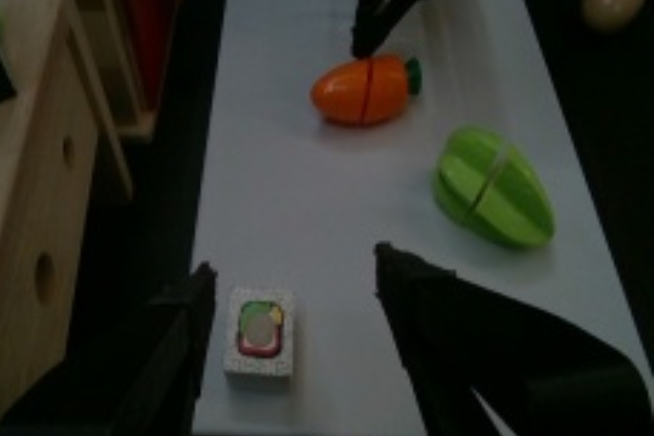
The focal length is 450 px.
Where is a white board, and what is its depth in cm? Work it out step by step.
Position in the image: (294, 207)
Edges: (202, 192), (586, 192)
Apparent size = 586 - 202 = 384 px
Physical size ≈ 25.1 cm
Distance = focal length × physical size / apparent size = 450 × 25.1 / 384 = 29.4 cm
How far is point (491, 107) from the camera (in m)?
0.323
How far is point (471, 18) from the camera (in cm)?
36.4
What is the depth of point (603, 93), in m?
0.333
